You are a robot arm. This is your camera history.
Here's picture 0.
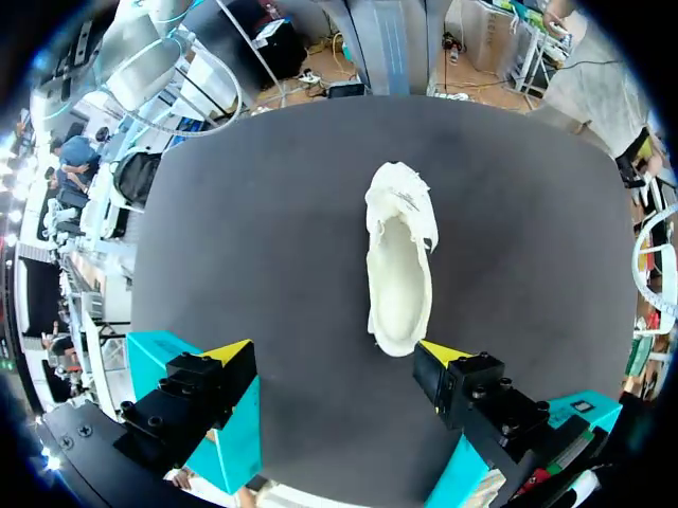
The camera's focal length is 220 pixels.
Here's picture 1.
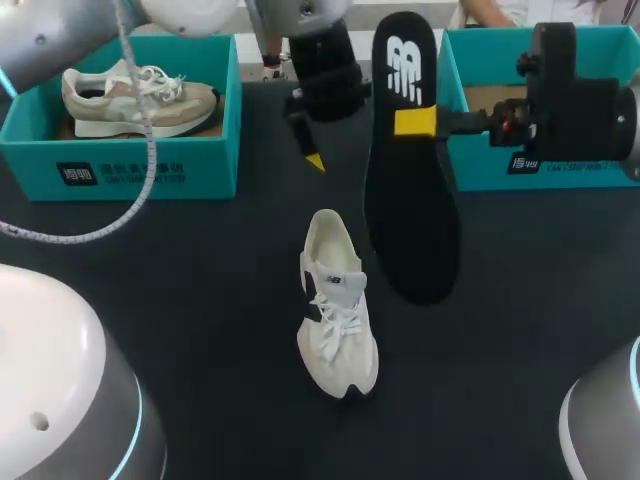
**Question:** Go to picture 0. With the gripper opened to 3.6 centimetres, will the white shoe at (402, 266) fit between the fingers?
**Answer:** no

